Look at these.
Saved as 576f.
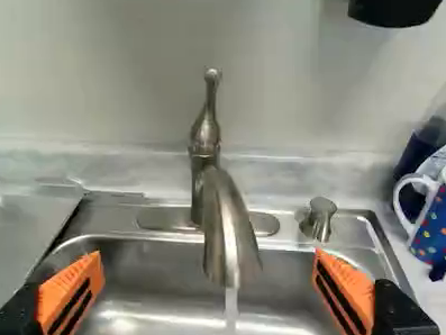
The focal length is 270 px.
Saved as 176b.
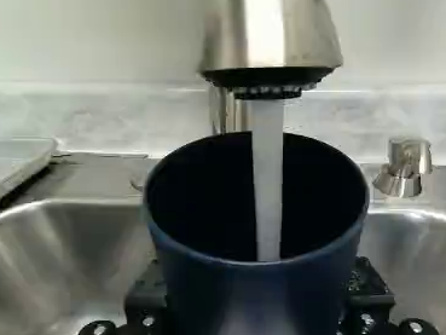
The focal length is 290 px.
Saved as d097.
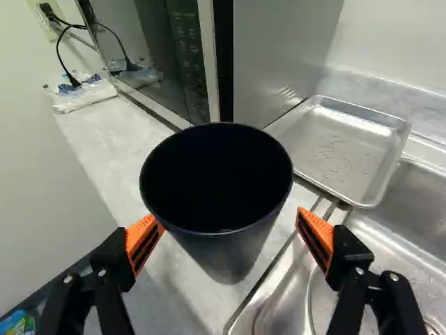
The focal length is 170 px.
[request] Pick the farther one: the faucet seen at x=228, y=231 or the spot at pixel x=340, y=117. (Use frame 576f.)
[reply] spot at pixel x=340, y=117
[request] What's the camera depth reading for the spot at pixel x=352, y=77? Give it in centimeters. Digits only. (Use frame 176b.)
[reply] 38.3
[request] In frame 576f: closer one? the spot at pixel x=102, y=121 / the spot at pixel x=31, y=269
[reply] spot at pixel x=31, y=269
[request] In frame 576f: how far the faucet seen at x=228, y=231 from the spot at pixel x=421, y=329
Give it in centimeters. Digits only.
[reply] 14.3
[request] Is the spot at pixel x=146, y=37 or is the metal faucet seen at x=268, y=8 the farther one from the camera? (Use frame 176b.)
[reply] spot at pixel x=146, y=37
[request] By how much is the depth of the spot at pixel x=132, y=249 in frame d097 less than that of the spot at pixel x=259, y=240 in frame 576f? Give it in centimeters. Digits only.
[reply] 34.3
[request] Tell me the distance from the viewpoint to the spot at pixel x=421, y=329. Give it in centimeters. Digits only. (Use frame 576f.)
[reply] 10.5
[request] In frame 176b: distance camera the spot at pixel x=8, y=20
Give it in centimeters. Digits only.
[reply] 42.7
